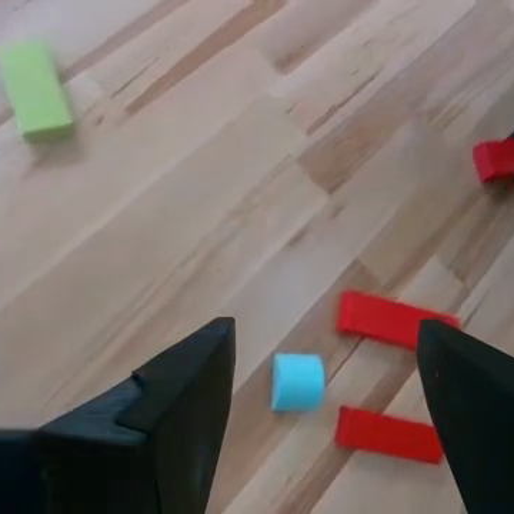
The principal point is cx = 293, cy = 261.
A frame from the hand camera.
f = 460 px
Tell me where the red bar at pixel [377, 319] is, measured from the fingertips: x, y, z in millimetres, camera axes x forward, y left, z up.
Answer: (210, -48, -21)
